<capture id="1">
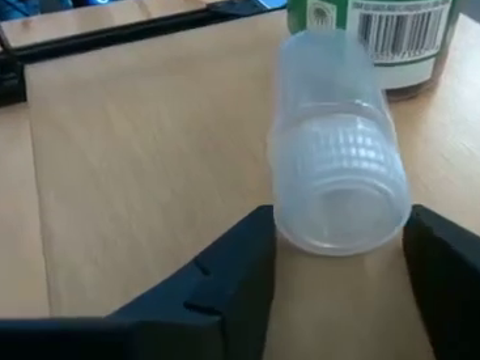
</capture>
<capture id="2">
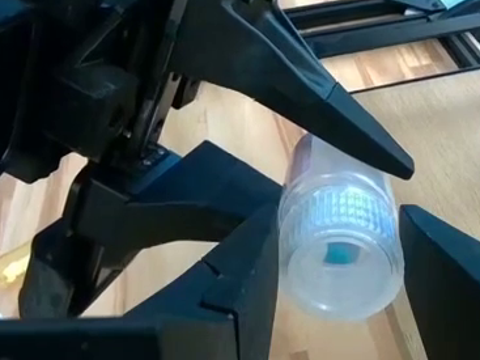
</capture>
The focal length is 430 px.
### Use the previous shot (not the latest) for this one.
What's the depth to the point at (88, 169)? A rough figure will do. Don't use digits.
Five inches

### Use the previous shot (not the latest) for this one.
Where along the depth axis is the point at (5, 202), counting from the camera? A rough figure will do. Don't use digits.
Thirteen inches

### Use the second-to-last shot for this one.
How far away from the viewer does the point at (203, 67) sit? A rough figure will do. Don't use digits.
Seven inches

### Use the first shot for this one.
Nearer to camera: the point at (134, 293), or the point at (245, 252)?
The point at (245, 252)

